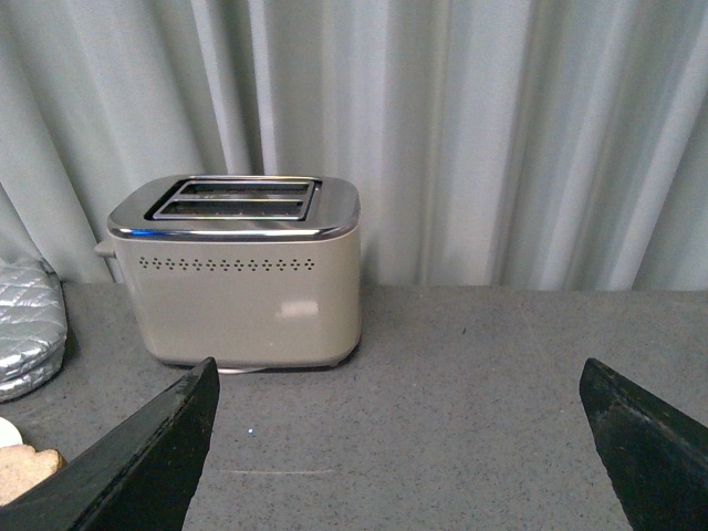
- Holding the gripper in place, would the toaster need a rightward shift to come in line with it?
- yes
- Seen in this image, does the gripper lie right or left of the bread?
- right
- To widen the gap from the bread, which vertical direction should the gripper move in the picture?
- up
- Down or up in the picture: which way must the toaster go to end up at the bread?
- down
